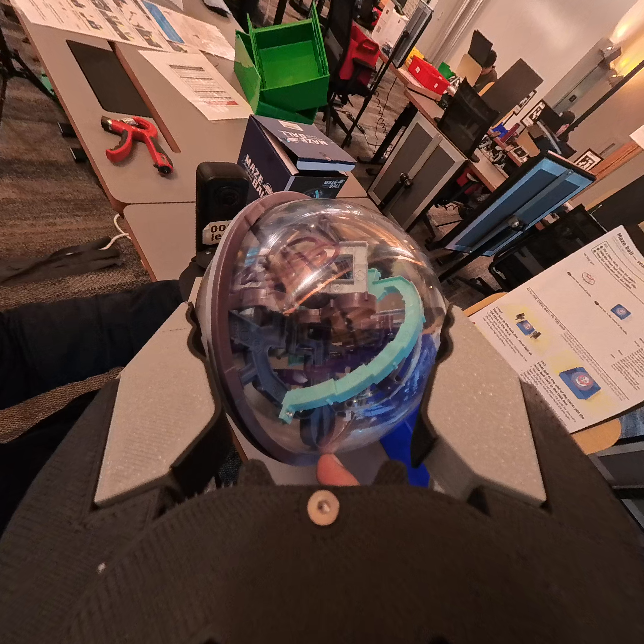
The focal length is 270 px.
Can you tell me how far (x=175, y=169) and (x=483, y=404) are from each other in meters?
0.74

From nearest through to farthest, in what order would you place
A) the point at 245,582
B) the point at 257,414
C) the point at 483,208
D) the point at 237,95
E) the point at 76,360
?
the point at 245,582
the point at 257,414
the point at 76,360
the point at 483,208
the point at 237,95

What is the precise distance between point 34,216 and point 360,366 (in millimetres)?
1659

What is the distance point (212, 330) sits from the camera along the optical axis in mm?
110

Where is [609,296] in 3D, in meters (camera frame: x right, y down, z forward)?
(0.554, -0.049, 0.521)

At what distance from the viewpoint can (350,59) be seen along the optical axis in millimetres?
2245

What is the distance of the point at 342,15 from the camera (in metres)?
2.08

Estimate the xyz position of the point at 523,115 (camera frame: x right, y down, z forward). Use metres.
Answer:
(2.934, -2.997, 3.929)

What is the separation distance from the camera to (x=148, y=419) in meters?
0.07

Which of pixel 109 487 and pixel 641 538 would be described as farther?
pixel 641 538

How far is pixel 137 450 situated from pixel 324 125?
3545 mm

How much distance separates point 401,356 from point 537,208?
0.93 m

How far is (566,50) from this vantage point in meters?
4.67

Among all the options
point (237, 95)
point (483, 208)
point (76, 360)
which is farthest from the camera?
point (237, 95)

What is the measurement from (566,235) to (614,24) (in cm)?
565.2

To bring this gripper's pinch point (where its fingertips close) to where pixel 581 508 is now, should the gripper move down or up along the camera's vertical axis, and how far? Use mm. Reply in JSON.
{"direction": "down", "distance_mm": 51}

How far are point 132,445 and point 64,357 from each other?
0.34 metres

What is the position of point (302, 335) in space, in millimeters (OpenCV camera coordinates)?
(-9, 6, 124)

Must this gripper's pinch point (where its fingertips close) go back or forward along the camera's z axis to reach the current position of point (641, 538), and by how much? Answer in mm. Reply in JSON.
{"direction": "forward", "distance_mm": 1016}

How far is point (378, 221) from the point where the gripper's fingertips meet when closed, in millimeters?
52

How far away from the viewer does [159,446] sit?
0.06m

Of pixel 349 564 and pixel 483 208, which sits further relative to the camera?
pixel 483 208

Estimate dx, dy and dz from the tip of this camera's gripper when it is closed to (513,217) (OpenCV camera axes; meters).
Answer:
(0.544, -0.282, 0.614)

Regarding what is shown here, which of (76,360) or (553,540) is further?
(76,360)

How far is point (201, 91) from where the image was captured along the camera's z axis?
793 millimetres

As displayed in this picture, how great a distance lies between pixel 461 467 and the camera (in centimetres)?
6.1

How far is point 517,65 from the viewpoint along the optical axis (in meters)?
2.30
